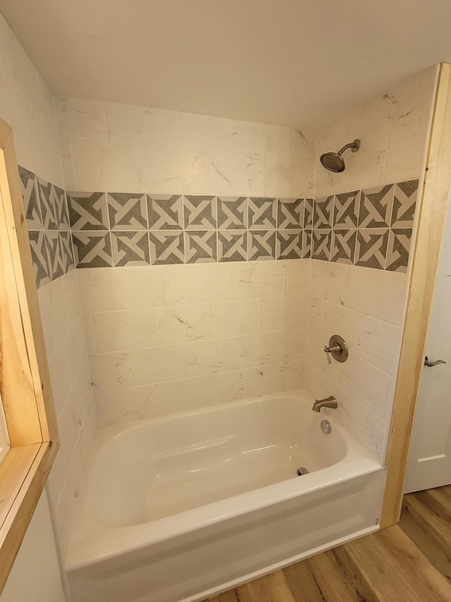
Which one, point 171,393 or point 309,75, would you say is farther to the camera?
point 171,393

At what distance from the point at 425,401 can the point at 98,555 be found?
67.0 inches

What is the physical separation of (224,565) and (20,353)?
125cm

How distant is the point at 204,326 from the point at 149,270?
1.60 feet

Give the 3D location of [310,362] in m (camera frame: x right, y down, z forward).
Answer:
(0.62, 0.44, 1.95)

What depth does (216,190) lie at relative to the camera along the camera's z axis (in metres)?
1.56

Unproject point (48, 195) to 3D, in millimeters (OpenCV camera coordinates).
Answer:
(-732, -436, 1111)

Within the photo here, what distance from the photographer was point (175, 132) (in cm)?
144

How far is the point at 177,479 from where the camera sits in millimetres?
1750

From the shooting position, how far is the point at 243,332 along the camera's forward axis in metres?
1.82

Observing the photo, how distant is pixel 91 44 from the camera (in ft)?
2.97

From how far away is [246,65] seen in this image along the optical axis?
39.7 inches

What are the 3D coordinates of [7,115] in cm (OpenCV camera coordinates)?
(-65, -55, 79)

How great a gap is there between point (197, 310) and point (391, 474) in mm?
1366

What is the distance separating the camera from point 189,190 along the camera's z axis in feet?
4.99

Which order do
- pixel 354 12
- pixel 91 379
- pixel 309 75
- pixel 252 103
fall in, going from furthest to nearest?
1. pixel 91 379
2. pixel 252 103
3. pixel 309 75
4. pixel 354 12

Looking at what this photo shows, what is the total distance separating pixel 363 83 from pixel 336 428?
5.83 ft

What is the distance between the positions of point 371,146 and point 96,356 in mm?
1834

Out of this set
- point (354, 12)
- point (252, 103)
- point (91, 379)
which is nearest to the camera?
point (354, 12)

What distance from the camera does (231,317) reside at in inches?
69.6

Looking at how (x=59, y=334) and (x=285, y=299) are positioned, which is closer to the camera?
(x=59, y=334)

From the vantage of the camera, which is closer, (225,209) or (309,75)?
(309,75)

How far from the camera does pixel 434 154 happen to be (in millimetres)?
1051
